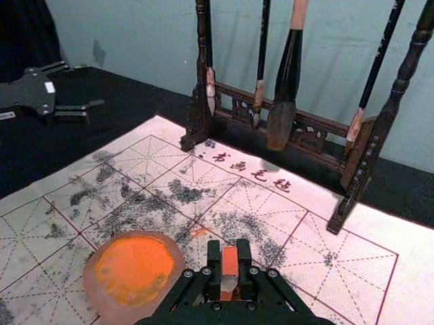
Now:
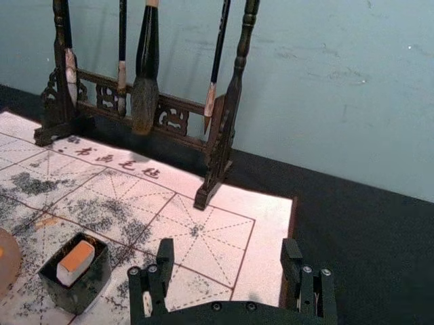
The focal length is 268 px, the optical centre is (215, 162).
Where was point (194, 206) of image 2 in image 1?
[327, 229]
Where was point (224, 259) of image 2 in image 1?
[361, 299]
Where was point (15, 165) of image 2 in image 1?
[169, 171]
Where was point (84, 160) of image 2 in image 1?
[221, 167]
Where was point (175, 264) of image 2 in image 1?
[310, 296]
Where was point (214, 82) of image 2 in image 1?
[363, 108]
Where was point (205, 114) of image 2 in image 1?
[348, 139]
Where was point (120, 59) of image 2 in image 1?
[258, 78]
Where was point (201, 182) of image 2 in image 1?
[334, 200]
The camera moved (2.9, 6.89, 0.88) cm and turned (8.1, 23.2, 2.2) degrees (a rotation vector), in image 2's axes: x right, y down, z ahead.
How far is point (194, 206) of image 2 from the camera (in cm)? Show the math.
Same point in image 1: (327, 229)
Lens distortion: small
With the camera's turn undone = (327, 229) rotated by (-8.1, -23.2, -2.2) degrees = (218, 262)
Disparity in y = 262 - 206 = 56 px
Pixels from centre = 262 - 162 = 100 px
Depth = (focal length * move down - pixels from centre * move ahead) / disparity = (268 * 6.89 - 100 * 0.88) / 56 = (1846.52 - 88) / 56 = 1758.52 / 56 = 31.4 cm
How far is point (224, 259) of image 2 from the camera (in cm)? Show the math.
Same point in image 1: (361, 299)
Lens distortion: small
With the camera's turn undone = (361, 299) rotated by (-8.1, -23.2, -2.2) degrees = (251, 325)
Disparity in y = 325 - 259 = 66 px
Pixels from centre = 325 - 162 = 163 px
Depth = (focal length * move down - pixels from centre * move ahead) / disparity = (268 * 6.89 - 163 * 0.88) / 66 = (1846.52 - 143.44) / 66 = 1703.08 / 66 = 25.8 cm
